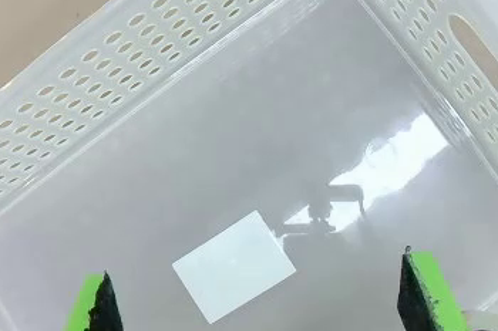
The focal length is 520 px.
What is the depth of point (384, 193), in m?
0.233
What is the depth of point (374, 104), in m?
0.239
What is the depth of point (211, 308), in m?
0.237
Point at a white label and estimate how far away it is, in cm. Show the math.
Pixel: (235, 266)
Opposite edges: (214, 236), (254, 298)
Apparent size = sqrt((254 - 214)**2 + (298 - 236)**2) = 74 px
True size ~ 3.6 cm
Depth = focal length * true size / apparent size = 520 * 3.6 / 74 = 25.3 cm
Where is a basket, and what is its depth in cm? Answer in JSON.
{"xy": [141, 40], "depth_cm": 21.4}
